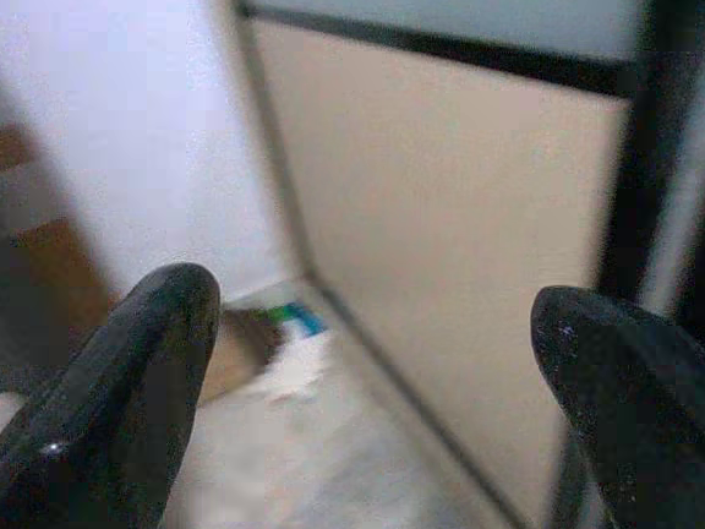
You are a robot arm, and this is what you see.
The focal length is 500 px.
Between pixel (630, 511) and pixel (441, 484), what's the distance in cm?
Somewhere around 83.9 centimeters.

Measure pixel (7, 131) to pixel (453, 475), straight line. Use cm.
~94.2 centimeters

Guess how far pixel (41, 135) is from the lens. Use cm.
I'd estimate 86.3 centimeters.

